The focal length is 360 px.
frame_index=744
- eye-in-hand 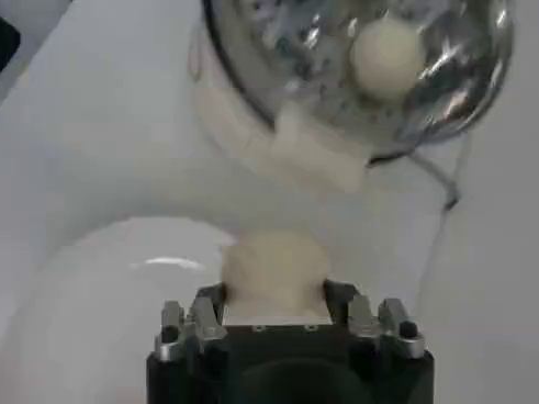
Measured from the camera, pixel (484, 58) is 0.35 m away.
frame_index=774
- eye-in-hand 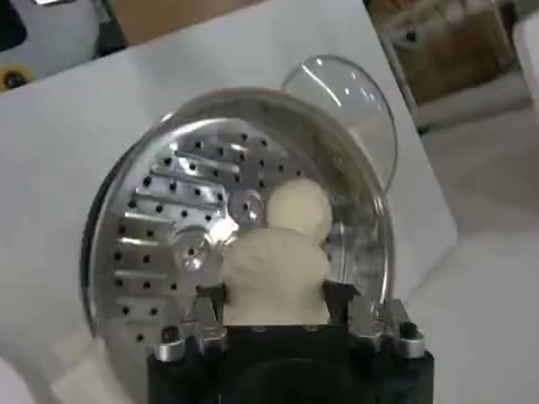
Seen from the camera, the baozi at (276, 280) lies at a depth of 0.20 m.
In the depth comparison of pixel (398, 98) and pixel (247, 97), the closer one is pixel (247, 97).
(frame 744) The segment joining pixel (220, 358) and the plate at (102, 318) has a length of 0.32 m.
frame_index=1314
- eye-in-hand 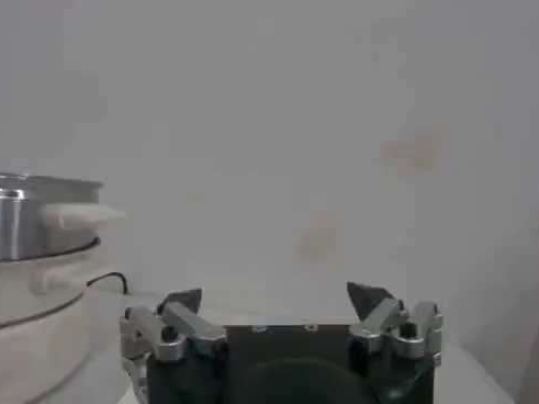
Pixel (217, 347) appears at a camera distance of 0.12 m.
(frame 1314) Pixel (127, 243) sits 0.69 m from the camera.
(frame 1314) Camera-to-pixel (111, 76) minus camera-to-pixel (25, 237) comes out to 0.37 m.
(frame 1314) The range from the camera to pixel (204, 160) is 0.66 m.
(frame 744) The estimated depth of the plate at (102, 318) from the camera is 0.38 m.
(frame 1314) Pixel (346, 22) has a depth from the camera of 0.61 m.
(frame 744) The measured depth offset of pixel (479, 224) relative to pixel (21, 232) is 0.22 m.
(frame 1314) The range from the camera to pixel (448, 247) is 0.60 m.
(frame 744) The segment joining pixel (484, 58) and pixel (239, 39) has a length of 0.24 m.
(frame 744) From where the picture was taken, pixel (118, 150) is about 0.41 m away.
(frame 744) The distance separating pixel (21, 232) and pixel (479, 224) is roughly 0.64 m.
